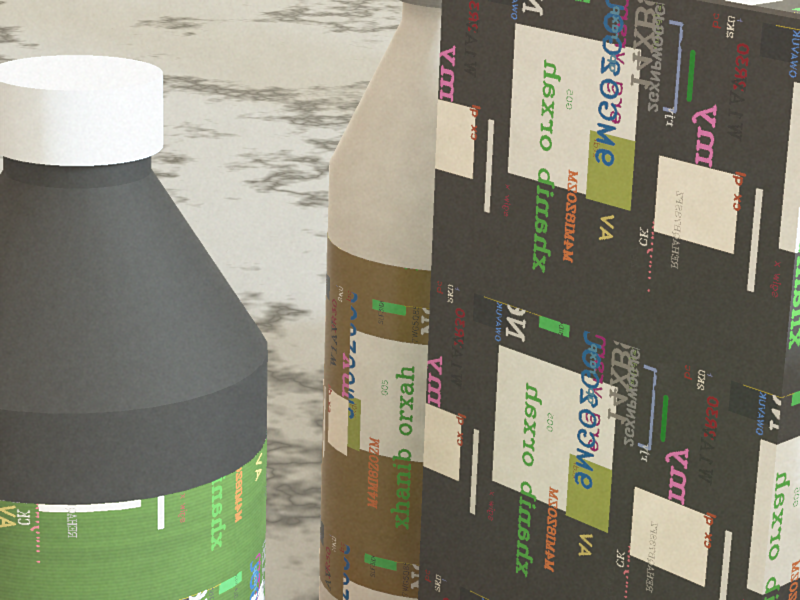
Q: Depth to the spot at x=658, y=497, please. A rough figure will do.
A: 410 mm
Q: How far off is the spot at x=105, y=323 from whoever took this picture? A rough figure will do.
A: 349 mm
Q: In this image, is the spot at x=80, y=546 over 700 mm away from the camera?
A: no
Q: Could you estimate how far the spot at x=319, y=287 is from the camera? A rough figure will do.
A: 799 mm
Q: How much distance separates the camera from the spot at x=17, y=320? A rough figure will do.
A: 349 mm
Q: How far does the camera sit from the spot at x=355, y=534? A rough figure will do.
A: 497 mm
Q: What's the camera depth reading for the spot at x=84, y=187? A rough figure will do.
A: 354 mm
